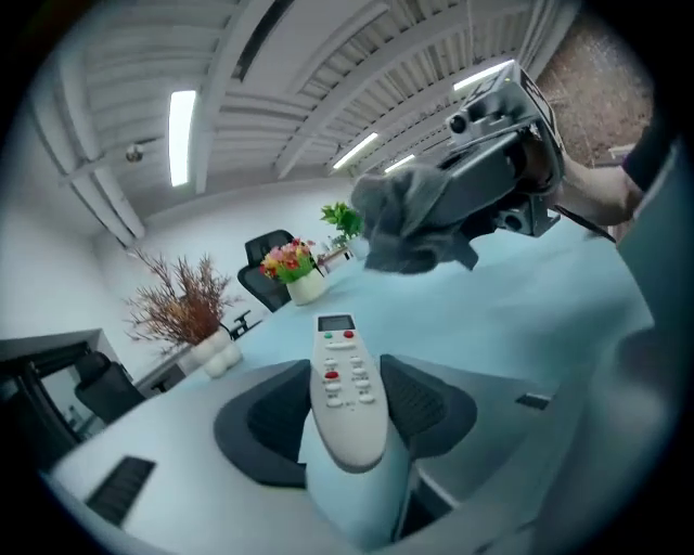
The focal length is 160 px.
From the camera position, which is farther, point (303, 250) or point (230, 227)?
point (230, 227)

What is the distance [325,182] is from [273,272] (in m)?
5.032

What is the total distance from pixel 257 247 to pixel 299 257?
2.416 feet

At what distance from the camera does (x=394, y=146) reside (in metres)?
4.568

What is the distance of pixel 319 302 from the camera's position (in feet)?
1.606

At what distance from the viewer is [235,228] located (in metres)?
2.797

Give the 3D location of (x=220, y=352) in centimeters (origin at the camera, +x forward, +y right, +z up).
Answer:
(30.8, -29.4, -18.3)

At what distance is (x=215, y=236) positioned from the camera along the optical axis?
8.263 feet

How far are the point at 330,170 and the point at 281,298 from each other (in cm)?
504.4

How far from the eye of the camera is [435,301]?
218 mm

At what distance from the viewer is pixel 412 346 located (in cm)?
16.7

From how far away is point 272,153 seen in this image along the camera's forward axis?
116.28 inches

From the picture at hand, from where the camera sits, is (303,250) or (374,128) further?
(374,128)

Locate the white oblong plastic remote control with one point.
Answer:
[343,379]

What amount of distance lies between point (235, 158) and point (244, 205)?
3.174 feet

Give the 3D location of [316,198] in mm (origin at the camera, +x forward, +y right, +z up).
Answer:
(4290, -839, 2125)

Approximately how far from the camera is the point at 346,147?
397.8 centimetres

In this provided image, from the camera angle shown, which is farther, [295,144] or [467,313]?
[295,144]
